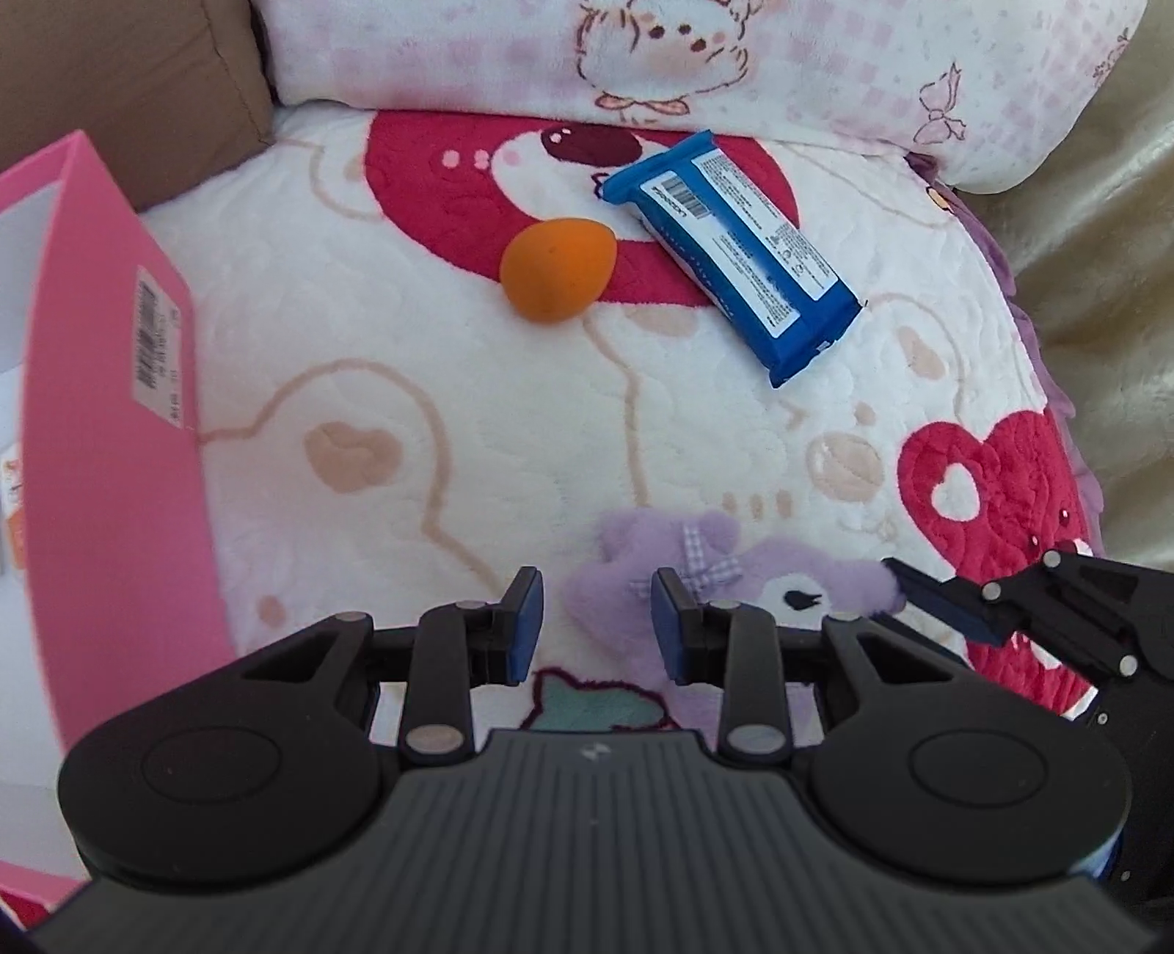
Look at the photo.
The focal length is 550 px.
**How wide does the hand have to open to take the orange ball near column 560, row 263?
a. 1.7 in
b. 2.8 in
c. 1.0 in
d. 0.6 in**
a

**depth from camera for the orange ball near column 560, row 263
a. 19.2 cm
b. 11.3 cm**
a

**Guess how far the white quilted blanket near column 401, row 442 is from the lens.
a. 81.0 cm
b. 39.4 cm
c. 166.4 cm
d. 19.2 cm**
d

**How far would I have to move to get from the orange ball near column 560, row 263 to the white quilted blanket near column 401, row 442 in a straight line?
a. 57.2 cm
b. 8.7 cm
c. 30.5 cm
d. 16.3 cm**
b

